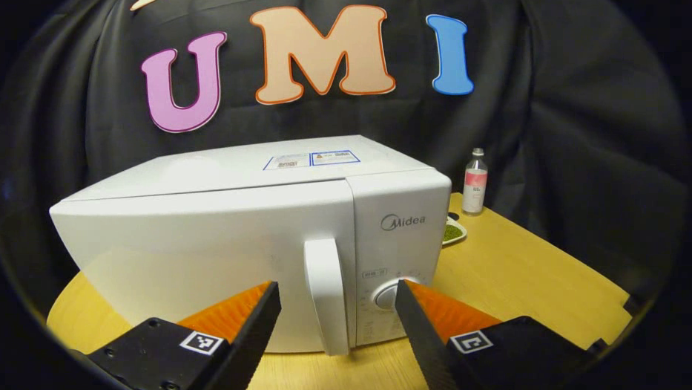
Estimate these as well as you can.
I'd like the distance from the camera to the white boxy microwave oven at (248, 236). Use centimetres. 13.8cm.
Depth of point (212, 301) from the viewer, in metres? 0.157m.
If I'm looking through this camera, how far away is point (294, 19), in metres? 0.425m.
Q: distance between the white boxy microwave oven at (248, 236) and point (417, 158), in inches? 22.3in.
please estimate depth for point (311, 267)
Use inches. 5.1in.
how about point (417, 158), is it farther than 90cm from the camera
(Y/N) N.
